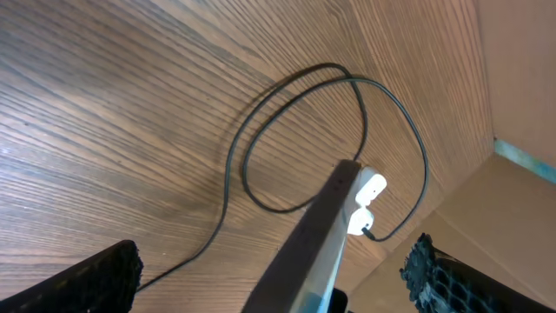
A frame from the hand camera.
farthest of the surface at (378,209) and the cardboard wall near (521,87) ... The surface at (378,209)
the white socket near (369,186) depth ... 464 millimeters
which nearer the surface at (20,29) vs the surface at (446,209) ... The surface at (20,29)
